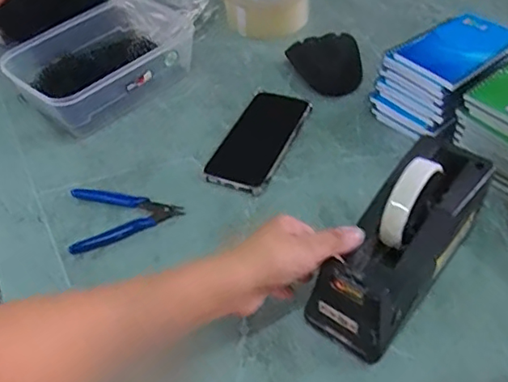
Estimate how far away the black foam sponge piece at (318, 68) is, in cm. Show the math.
Opposite edges: (284, 53), (360, 54)
Physical size parallel to the image plane ≈ 10.5 cm
Size in the image = √((360 − 284)² + (54 − 53)²) = 76 px
Focal length ≈ 540 px
Depth = focal length × physical size / size in the image = 540 × 10.5 / 76 = 74.6 cm
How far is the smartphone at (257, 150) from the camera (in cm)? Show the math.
Opposite edges: (284, 95), (227, 187)
Physical size parallel to the image plane ≈ 13.2 cm
Size in the image = √((284 − 227)² + (187 − 95)²) = 108 px
Depth = focal length × physical size / size in the image = 540 × 13.2 / 108 = 66.0 cm
